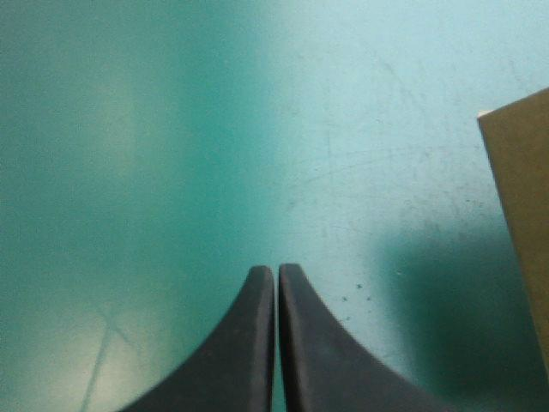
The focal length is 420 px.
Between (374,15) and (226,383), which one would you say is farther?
(374,15)

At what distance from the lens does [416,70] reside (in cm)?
36.3

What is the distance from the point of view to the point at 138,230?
326 mm

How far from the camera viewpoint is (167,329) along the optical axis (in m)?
0.302

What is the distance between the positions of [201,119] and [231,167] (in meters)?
0.051

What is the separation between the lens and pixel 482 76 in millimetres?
359

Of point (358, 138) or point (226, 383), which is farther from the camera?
point (358, 138)

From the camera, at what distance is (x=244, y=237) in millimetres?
322

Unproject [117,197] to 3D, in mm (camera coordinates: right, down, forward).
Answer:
(-121, 10, 335)

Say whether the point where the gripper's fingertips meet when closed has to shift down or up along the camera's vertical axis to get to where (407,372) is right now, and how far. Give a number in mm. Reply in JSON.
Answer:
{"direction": "down", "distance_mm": 95}

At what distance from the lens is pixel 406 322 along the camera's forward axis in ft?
0.979

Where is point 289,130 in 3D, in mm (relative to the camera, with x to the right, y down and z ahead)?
(15, -45, 350)

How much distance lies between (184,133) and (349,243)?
0.160 meters

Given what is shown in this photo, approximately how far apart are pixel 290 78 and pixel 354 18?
8.4 centimetres

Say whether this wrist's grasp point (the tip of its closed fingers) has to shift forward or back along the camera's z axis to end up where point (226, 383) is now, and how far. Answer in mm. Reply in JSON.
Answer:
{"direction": "back", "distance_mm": 55}

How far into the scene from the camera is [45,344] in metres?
0.300

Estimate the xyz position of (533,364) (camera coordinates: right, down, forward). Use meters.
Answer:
(0.176, 0.120, 0.287)

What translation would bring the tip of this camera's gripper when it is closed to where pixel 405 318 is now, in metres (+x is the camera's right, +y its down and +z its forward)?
(0.092, 0.062, 0.179)

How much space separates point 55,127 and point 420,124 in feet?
0.990

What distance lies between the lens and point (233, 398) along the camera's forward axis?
2.38 inches

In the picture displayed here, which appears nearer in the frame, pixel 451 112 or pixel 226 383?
pixel 226 383

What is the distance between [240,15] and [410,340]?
306 mm

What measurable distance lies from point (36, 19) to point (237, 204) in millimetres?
261

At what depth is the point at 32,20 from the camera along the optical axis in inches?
15.52

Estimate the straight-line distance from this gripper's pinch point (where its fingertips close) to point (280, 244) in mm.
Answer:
200
